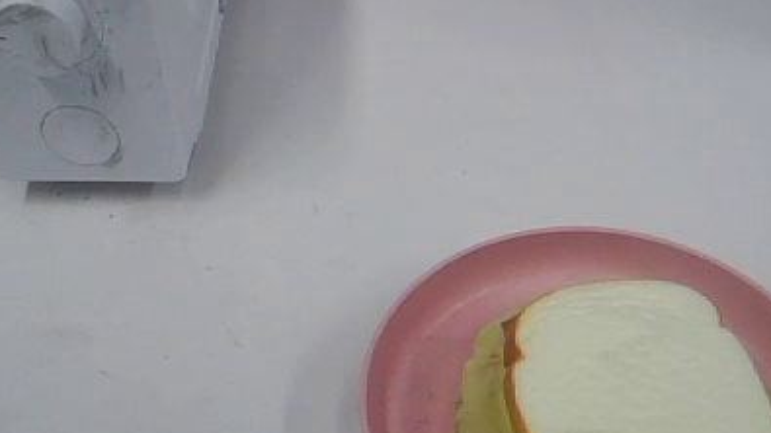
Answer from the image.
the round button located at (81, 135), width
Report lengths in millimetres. 36 mm
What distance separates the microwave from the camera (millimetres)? 425 mm
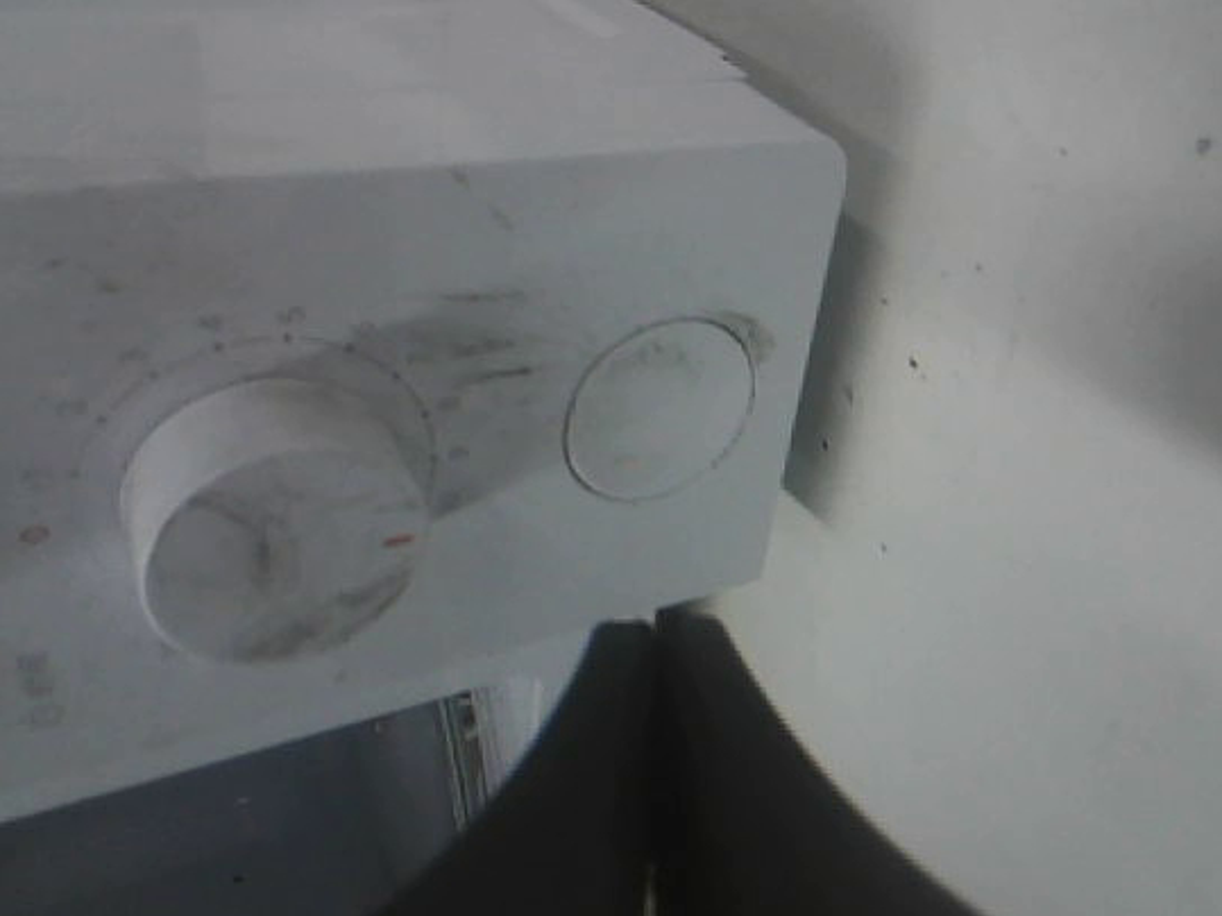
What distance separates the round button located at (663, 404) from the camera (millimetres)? 185 mm
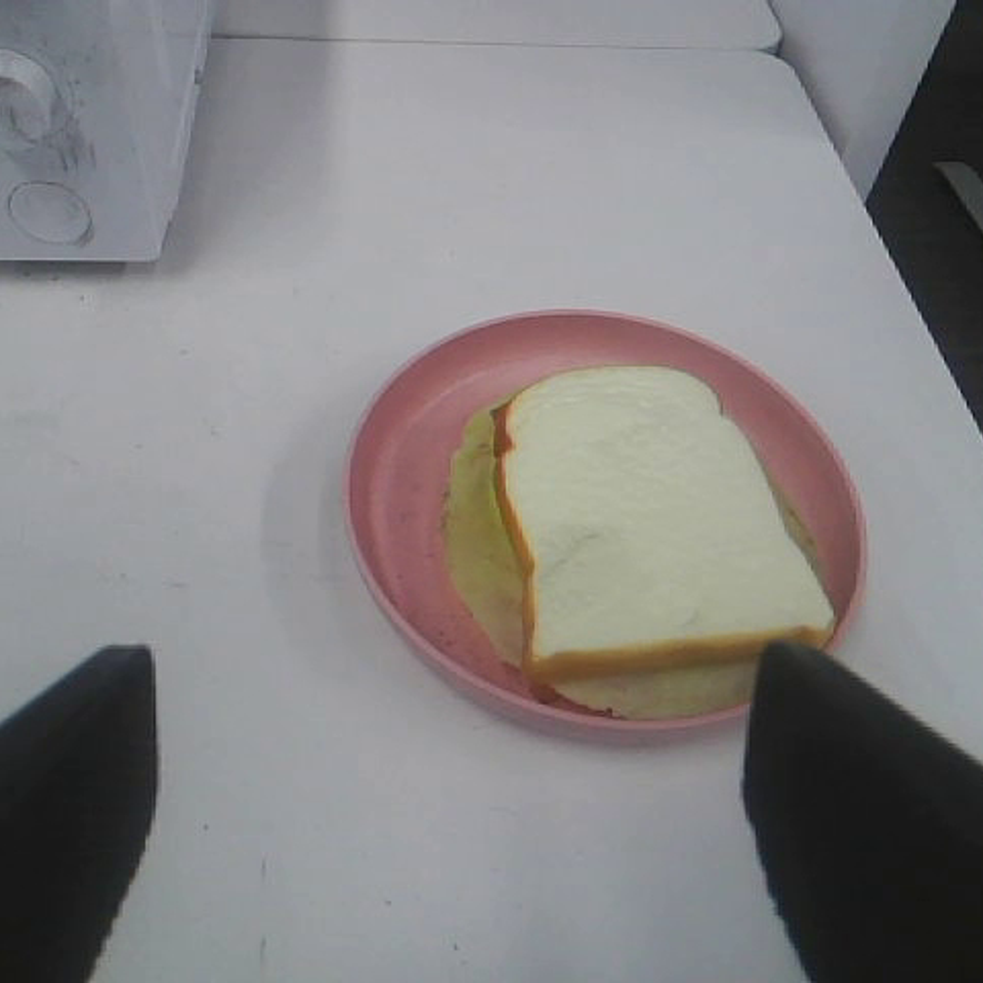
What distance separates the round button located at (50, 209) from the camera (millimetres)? 480 mm
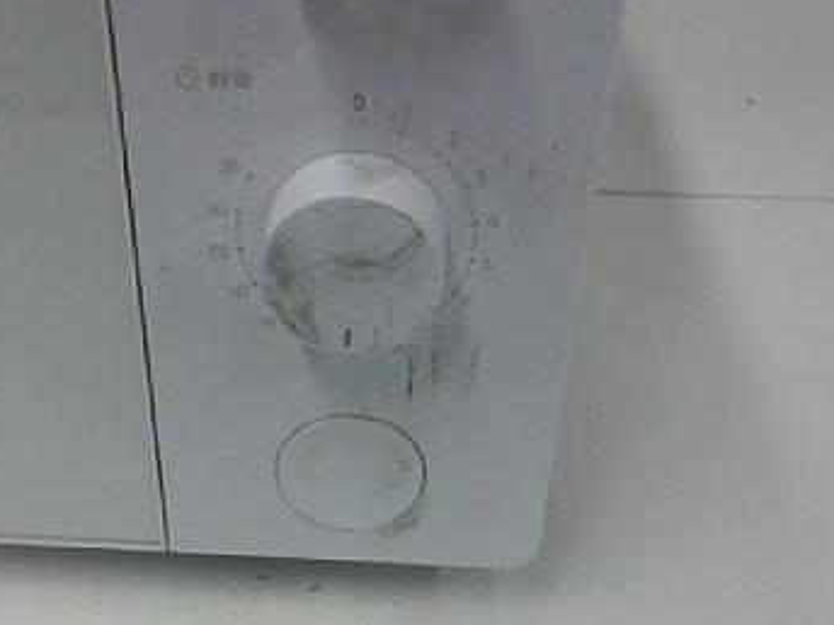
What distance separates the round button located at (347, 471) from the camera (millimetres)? 286 mm
